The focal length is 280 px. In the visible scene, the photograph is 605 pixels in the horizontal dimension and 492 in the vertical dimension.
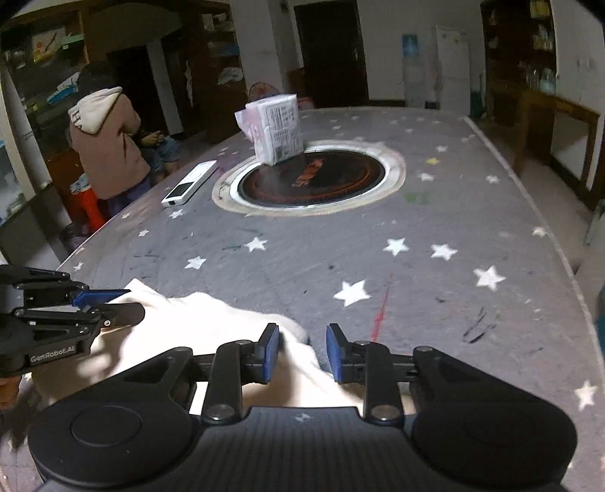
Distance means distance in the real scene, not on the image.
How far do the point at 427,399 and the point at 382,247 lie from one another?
20.9 centimetres

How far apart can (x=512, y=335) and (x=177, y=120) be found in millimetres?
4775

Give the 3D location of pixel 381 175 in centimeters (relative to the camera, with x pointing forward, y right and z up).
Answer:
(39.2, 11.8, 12.8)

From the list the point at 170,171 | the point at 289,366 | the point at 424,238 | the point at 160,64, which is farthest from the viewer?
the point at 160,64

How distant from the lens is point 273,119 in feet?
1.459

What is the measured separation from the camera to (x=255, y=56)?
327.5 cm

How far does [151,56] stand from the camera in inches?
127.03

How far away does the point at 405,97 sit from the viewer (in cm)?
377.0

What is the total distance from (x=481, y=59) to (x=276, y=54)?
3105 millimetres

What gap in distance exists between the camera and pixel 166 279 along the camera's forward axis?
10.68 inches

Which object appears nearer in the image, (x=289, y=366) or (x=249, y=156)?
(x=289, y=366)

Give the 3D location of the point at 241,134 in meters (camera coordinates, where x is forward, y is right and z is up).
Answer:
(0.759, -0.179, 0.376)

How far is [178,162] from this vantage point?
1946 millimetres

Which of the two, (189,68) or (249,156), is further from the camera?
(189,68)

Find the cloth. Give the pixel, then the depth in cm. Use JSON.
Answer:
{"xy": [212, 322], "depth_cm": 18.9}

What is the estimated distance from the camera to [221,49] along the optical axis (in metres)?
2.942

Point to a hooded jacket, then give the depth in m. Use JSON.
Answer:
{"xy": [106, 132], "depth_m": 0.952}

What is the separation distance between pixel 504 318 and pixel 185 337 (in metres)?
0.236

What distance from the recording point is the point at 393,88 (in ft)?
12.382
